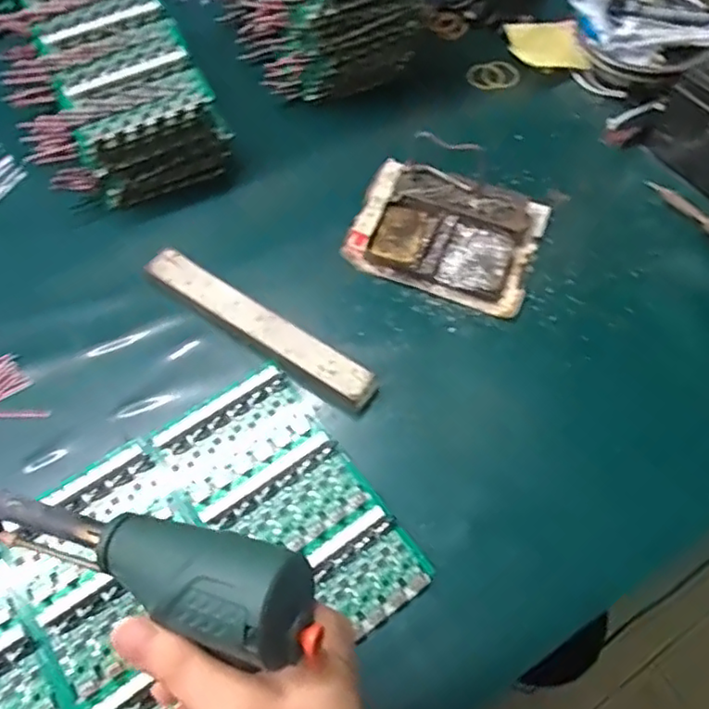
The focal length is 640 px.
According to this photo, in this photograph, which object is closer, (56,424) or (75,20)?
(56,424)

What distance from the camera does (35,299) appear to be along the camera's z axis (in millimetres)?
496

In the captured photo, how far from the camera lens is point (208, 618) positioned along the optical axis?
24.5 centimetres

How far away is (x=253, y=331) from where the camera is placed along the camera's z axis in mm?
464

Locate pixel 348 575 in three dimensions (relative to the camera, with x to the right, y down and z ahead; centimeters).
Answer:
(-0.4, 13.7, 39.8)

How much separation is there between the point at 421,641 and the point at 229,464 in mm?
165

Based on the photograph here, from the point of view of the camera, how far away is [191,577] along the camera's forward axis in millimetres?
251

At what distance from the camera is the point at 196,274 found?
0.48 m

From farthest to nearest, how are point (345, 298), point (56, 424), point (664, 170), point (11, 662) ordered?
point (664, 170) > point (345, 298) > point (56, 424) > point (11, 662)

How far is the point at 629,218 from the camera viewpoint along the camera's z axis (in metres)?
0.54

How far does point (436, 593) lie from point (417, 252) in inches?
10.08

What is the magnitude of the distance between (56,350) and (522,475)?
0.35 metres

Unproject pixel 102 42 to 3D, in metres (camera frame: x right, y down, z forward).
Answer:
(-0.201, -0.249, 0.505)

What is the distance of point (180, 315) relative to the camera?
0.49 meters

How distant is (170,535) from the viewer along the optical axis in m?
0.27

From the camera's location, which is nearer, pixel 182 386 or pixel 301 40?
pixel 182 386

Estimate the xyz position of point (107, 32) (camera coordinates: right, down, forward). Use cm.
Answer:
(-20.0, -26.1, 51.3)

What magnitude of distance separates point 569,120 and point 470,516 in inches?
14.94

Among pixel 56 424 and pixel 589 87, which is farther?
pixel 589 87

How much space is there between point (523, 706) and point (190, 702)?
845 mm

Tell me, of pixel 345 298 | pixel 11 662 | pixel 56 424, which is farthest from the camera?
pixel 345 298

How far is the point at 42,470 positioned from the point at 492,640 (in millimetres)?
308

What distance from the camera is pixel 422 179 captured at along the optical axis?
1.703 ft
